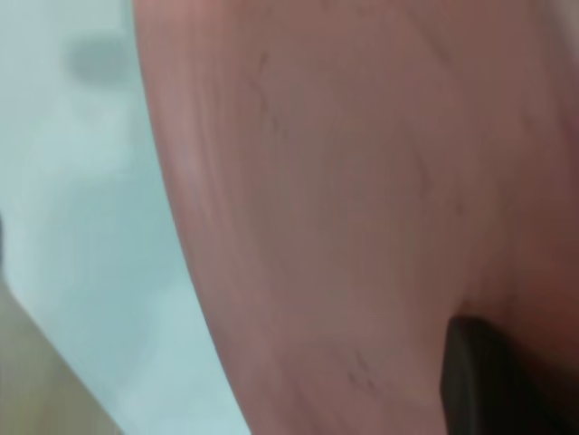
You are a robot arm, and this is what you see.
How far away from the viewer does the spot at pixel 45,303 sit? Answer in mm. Depth: 344 mm.
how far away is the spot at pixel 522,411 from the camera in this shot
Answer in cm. 8.8 cm, roughly.
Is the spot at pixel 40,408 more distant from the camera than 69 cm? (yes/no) No
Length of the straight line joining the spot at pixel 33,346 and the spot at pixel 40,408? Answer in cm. About 4.4 cm apart.
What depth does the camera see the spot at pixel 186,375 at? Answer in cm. That's 38.9 cm.
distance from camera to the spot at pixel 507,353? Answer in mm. It's about 107 mm away.
